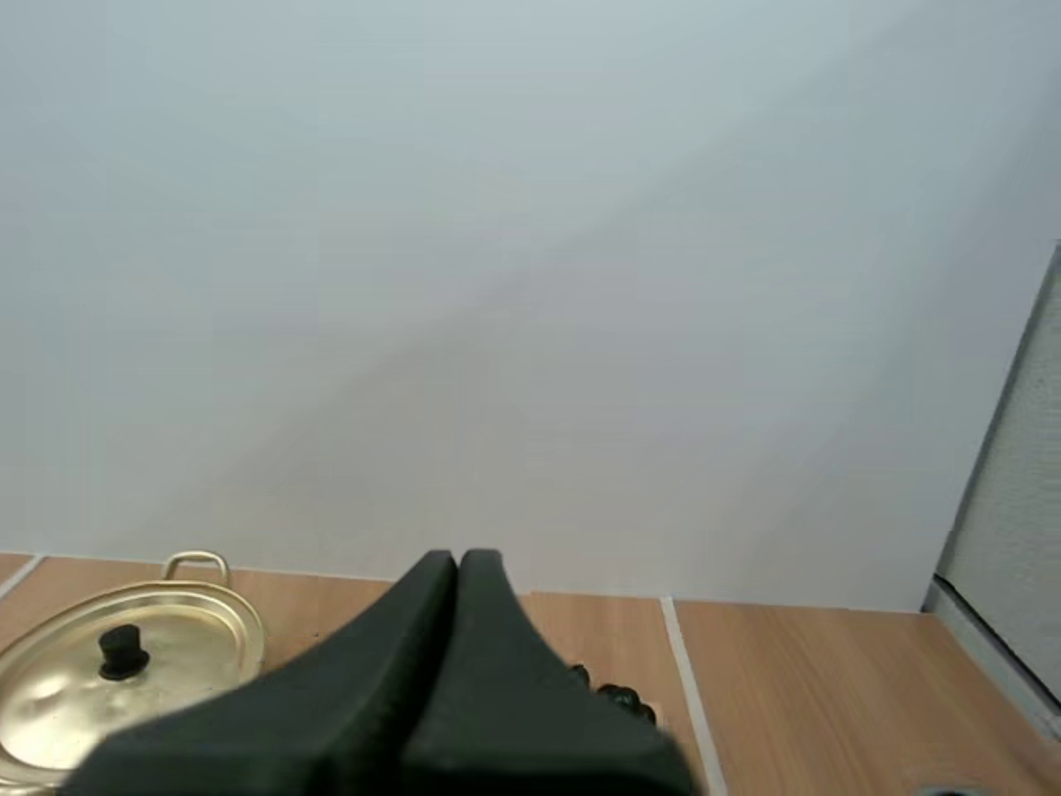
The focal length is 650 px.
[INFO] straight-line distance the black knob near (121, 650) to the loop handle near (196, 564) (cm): 23.2
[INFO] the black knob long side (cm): 3.4
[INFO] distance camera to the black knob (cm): 40.2
